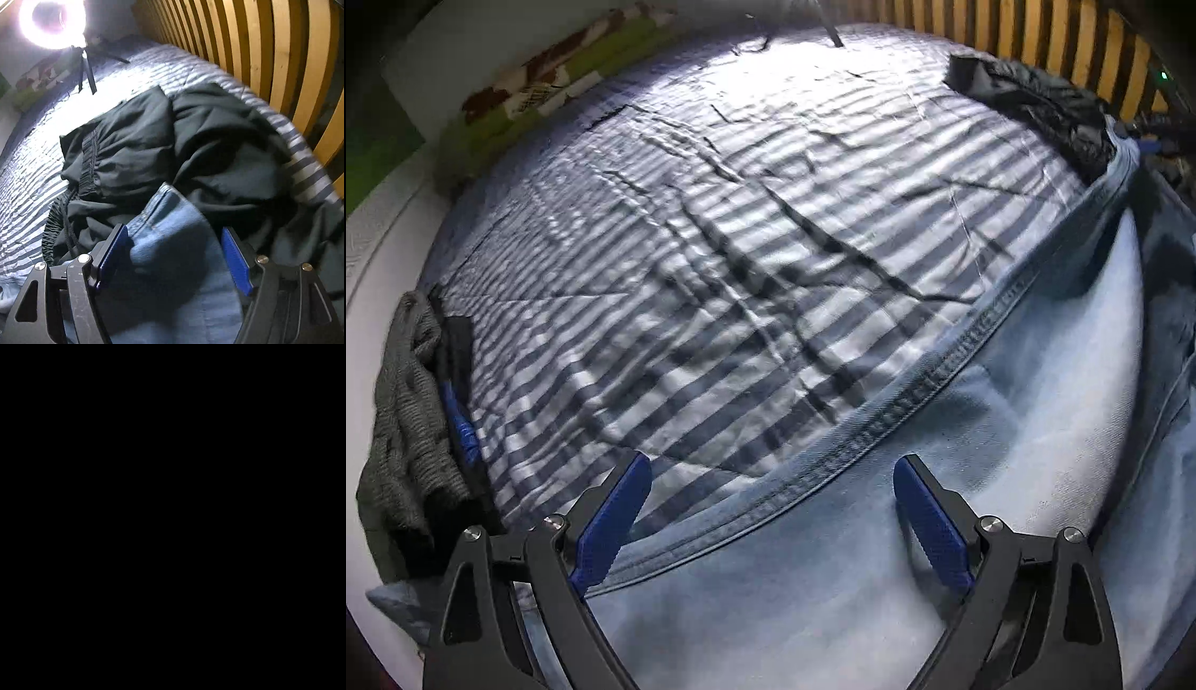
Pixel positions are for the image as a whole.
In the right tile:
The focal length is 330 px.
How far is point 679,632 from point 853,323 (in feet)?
0.565

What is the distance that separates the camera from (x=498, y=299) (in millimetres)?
243

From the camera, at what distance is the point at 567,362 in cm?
18.7

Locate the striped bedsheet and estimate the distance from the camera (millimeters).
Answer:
(718, 265), 186 millimeters

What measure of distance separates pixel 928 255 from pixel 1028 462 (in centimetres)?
11.7

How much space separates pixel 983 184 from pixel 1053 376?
5.49 inches

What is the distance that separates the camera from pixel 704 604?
0.118 meters

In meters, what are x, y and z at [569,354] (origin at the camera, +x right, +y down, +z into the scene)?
(-0.134, -0.006, 0.189)

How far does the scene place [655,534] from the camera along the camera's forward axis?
0.135 meters

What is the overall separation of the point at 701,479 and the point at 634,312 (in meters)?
0.108

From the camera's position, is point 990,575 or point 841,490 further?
point 841,490

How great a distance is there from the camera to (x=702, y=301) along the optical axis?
17.9cm

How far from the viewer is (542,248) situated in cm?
25.2

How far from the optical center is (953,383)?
131 mm

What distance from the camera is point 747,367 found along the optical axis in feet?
0.520

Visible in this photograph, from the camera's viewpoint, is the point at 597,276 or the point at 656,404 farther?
the point at 597,276

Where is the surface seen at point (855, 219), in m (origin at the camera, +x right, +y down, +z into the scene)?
(0.049, -0.083, 0.175)
